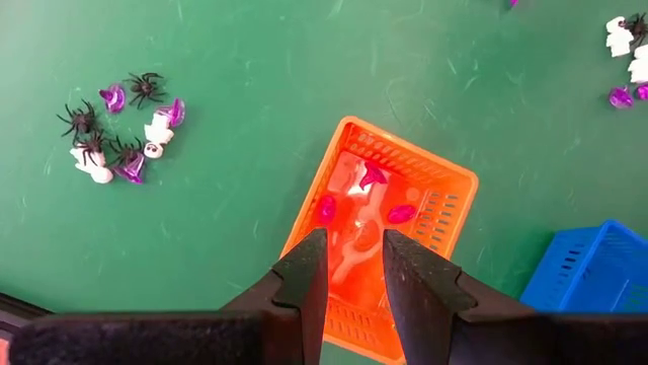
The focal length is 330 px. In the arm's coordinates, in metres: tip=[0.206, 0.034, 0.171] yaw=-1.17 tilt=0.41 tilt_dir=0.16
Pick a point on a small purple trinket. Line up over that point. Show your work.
Small purple trinket: at (113, 95)
Going straight down, the gripper lands at: (318, 217)
Gap right in the picture ≈ -0.168 m
Gap up in the picture ≈ 0.100 m
Picture right, in the arm's axes = (cos(yaw), sin(yaw)) = (cos(-1.17), sin(-1.17)) = (0.390, -0.921)
Picture up, in the arm's axes = (-sin(yaw), cos(yaw)) = (0.921, 0.390)
Move = gap right × picture right + gap up × picture up = -0.168 × (0.390, -0.921) + 0.100 × (0.921, 0.390) = (0.027, 0.194) m
Goal = tip + move = (0.206, 0.034) + (0.027, 0.194) = (0.233, 0.228) m
Distance to move = √(0.027² + 0.194²) = 0.196 m
Already lined up (within 0.02 m)? 0.196 ≥ 0.02, so no
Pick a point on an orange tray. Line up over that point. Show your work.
Orange tray: at (430, 184)
Going straight down, the gripper lands at: (318, 217)
Gap right in the picture ≈ 0.095 m
Gap up in the picture ≈ 0.028 m
Picture right, in the arm's axes = (cos(yaw), sin(yaw)) = (cos(-1.17), sin(-1.17)) = (0.390, -0.921)
Picture up, in the arm's axes = (-sin(yaw), cos(yaw)) = (0.921, 0.390)
Move = gap right × picture right + gap up × picture up = 0.095 × (0.390, -0.921) + 0.028 × (0.921, 0.390) = (0.063, -0.077) m
Goal = tip + move = (0.206, 0.034) + (0.063, -0.077) = (0.269, -0.043) m
Distance to move = √(0.063² + (-0.077)²) = 0.099 m
Already lined up (within 0.02 m)? 0.099 ≥ 0.02, so no
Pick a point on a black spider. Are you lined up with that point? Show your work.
Black spider: at (145, 86)
Going straight down, the gripper lands at: (318, 217)
Gap right in the picture ≈ -0.143 m
Gap up in the picture ≈ 0.107 m
Picture right, in the arm's axes = (cos(yaw), sin(yaw)) = (cos(-1.17), sin(-1.17)) = (0.390, -0.921)
Picture up, in the arm's axes = (-sin(yaw), cos(yaw)) = (0.921, 0.390)
Move = gap right × picture right + gap up × picture up = -0.143 × (0.390, -0.921) + 0.107 × (0.921, 0.390) = (0.043, 0.173) m
Goal = tip + move = (0.206, 0.034) + (0.043, 0.173) = (0.249, 0.207) m
Distance to move = √(0.043² + 0.173²) = 0.178 m
Lined up (within 0.02 m)? 0.178 ≥ 0.02, so no
